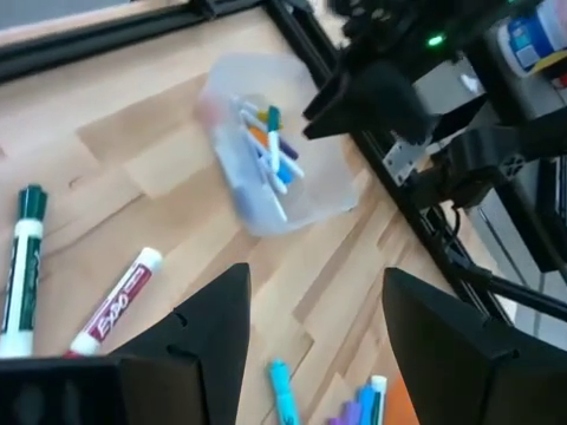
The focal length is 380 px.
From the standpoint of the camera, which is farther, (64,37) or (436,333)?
(64,37)

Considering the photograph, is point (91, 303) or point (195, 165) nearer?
point (91, 303)

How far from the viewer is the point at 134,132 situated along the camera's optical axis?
0.355m

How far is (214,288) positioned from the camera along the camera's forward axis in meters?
0.088

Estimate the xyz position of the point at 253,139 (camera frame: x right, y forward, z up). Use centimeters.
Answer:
(-3.4, 43.5, 8.2)

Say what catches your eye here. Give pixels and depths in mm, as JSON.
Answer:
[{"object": "red-lettered marker", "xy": [118, 303], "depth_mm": 287}, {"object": "green-capped marker", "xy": [20, 270], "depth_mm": 255}]

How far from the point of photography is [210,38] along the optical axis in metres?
0.453

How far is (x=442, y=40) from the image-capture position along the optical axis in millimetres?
297

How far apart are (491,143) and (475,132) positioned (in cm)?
2.6

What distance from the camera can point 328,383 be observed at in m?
0.409

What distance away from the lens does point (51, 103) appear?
1.036 feet

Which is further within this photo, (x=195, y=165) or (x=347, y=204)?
(x=347, y=204)

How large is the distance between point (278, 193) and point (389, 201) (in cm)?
21.9

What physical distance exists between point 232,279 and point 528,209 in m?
0.900

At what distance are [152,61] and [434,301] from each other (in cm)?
39.1

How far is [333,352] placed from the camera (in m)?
0.427

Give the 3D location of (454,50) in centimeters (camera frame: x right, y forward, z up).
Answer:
(13.6, 30.2, 12.9)

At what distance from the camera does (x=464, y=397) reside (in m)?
0.067
